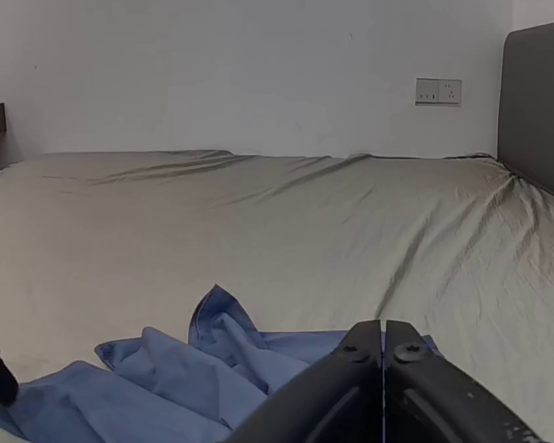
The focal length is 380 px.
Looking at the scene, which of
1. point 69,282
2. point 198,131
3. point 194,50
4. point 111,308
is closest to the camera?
point 111,308

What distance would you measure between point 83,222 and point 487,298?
0.866m

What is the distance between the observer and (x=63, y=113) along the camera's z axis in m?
1.516

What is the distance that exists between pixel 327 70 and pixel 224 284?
957 millimetres

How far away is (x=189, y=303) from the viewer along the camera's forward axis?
0.562 metres

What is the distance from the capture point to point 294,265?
647mm

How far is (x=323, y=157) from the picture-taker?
1.350 m

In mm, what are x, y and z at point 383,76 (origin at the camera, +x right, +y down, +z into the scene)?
(369, -523, 1239)

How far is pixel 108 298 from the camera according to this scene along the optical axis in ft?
1.878

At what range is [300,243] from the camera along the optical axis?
2.391 feet

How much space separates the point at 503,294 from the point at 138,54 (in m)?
1.468

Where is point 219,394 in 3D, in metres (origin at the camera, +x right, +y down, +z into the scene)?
(-0.065, 0.170, 0.355)

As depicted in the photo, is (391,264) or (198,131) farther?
(198,131)

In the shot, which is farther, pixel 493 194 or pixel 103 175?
pixel 103 175

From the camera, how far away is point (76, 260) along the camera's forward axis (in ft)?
2.245

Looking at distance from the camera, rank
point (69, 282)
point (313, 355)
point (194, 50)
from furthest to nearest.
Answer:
point (194, 50)
point (69, 282)
point (313, 355)

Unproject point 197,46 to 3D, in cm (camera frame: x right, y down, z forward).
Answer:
(-33.0, -63.4, 131.4)

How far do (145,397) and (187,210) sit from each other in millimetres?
565

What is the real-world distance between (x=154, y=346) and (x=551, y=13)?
1.294 metres

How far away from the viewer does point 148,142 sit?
148.9 centimetres

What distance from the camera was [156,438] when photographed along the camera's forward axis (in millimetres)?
336

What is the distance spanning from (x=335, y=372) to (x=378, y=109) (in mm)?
1331

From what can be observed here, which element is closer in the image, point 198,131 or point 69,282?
point 69,282
